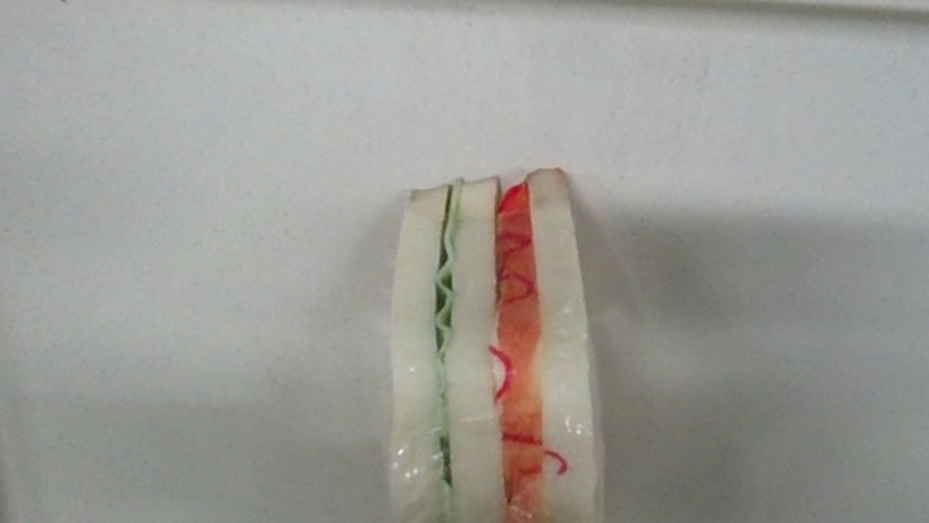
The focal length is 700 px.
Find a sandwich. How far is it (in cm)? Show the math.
Pixel: (497, 463)
Edge pixels: (390, 458), (602, 458)
Size in pixels = 602 - 390 = 212 px
Physical size: about 4.4 cm
Depth = focal length * physical size / size in pixels = 700 * 4.4 / 212 = 14.5 cm
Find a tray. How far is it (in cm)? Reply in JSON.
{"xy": [869, 338], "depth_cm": 21.8}
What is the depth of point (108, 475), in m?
0.24
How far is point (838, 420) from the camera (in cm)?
22.7
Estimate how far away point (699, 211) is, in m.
0.21
